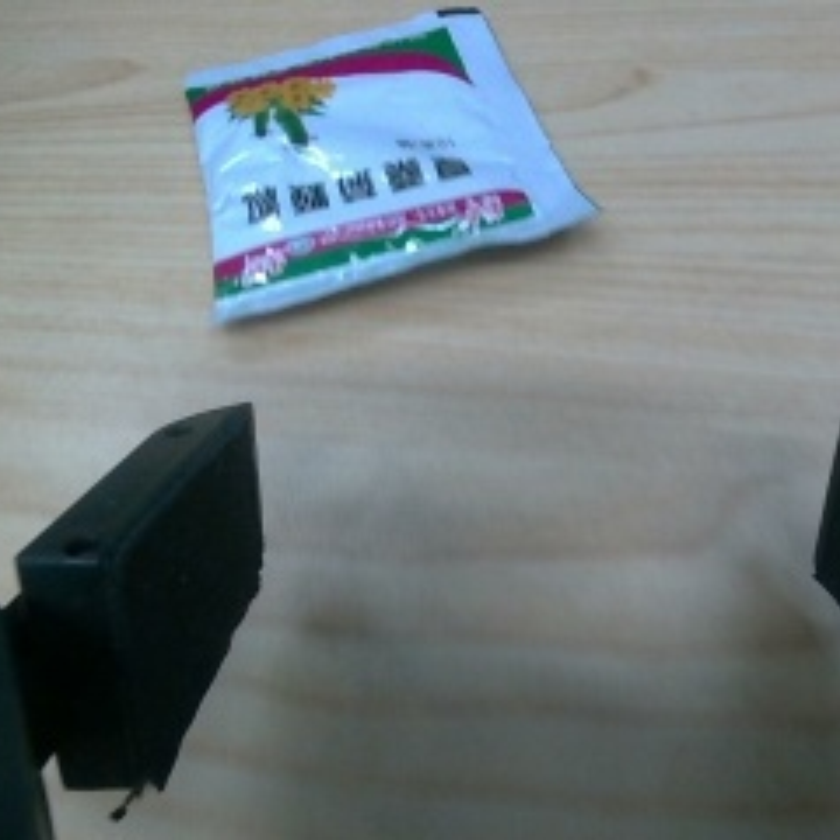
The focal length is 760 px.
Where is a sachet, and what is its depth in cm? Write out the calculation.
Location: (379, 159)
Endpoints: (209, 199), (534, 115)
Apparent span = sqrt((534 - 209)**2 + (199 - 115)**2) = 336 px
True span ~ 6.8 cm
Depth = focal length * true span / apparent span = 760 * 6.8 / 336 = 15.4 cm
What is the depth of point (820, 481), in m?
0.118
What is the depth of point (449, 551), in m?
0.115
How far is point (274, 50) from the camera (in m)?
0.179
